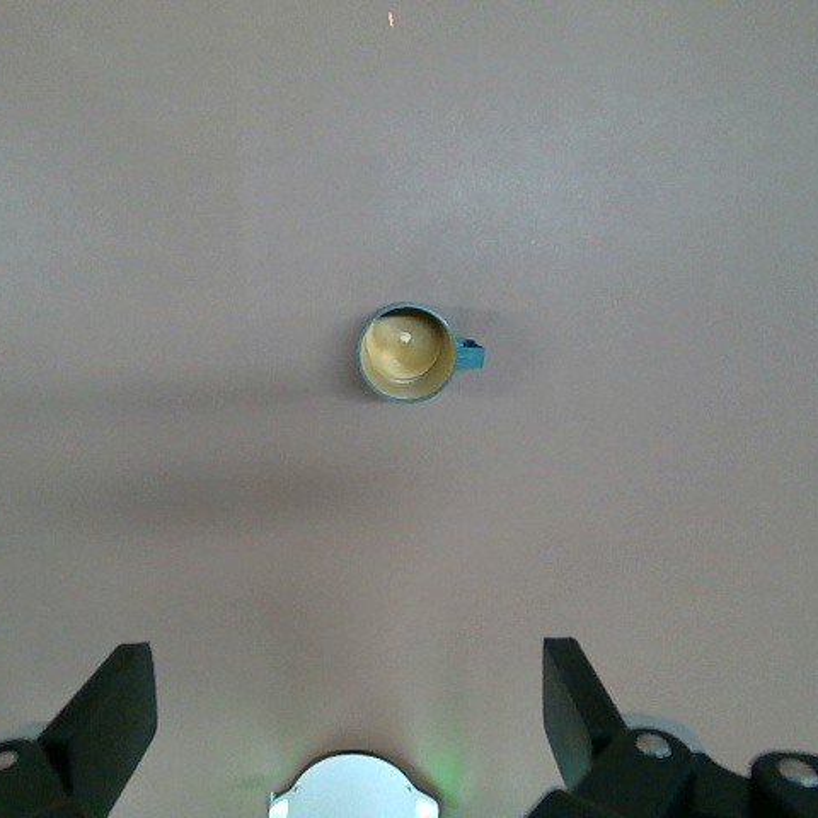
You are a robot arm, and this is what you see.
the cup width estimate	9.6 centimetres
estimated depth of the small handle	60.8 centimetres
